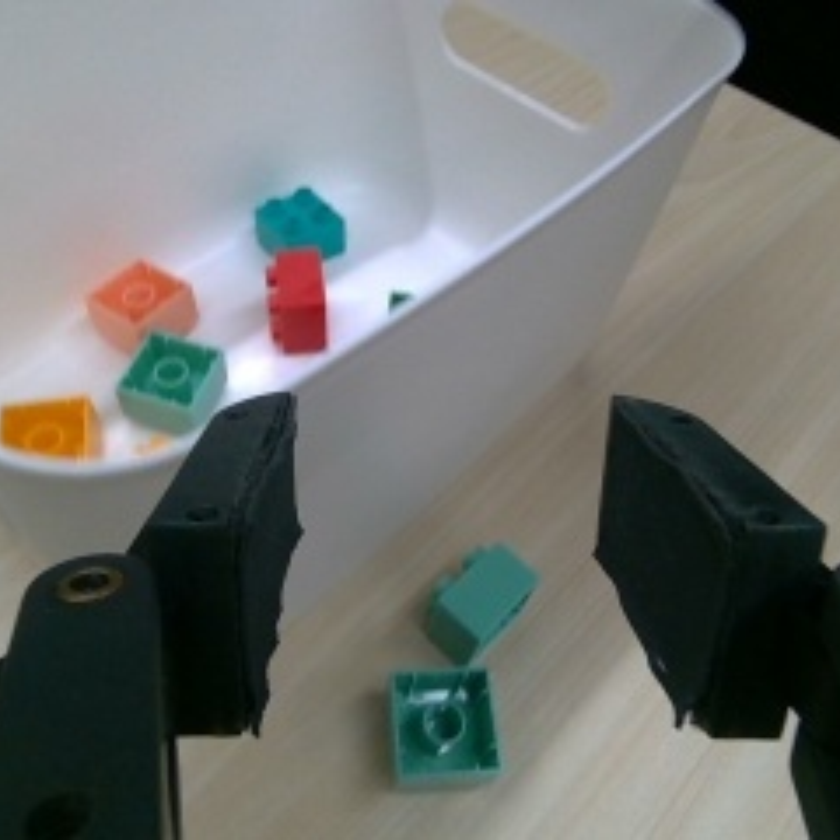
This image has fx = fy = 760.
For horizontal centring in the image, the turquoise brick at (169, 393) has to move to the right.
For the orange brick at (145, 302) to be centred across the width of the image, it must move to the right.
